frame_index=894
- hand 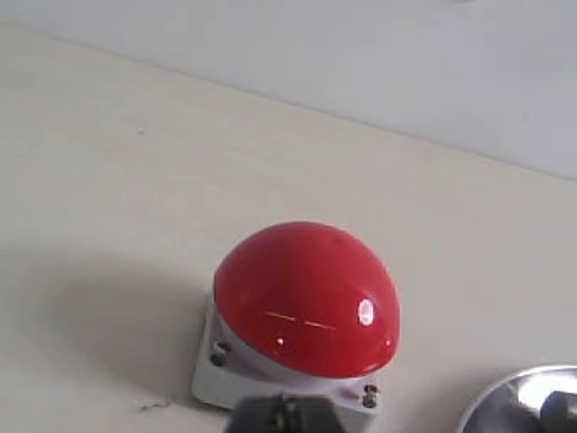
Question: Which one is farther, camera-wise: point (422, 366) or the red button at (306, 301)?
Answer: Point (422, 366).

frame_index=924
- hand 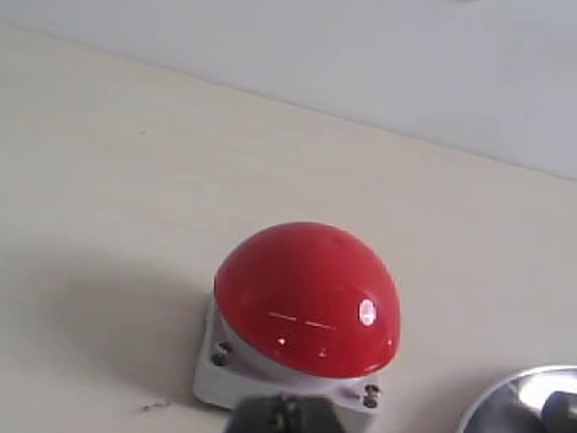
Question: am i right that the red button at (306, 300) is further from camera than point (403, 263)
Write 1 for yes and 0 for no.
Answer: 0

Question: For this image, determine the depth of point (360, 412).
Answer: Approx. 36.3 cm.

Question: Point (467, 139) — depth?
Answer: Approx. 70.1 cm.

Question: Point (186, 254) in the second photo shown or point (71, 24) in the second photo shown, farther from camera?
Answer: Point (71, 24) in the second photo shown.

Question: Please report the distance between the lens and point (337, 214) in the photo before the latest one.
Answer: Approx. 55.5 cm.

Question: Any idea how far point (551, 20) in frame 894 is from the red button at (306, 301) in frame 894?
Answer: Approx. 39.4 cm.

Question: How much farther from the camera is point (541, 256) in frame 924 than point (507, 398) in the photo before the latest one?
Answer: 16.0 cm.

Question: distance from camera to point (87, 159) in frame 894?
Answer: Approx. 52.3 cm.

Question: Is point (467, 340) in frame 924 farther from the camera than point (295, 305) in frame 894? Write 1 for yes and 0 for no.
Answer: 1

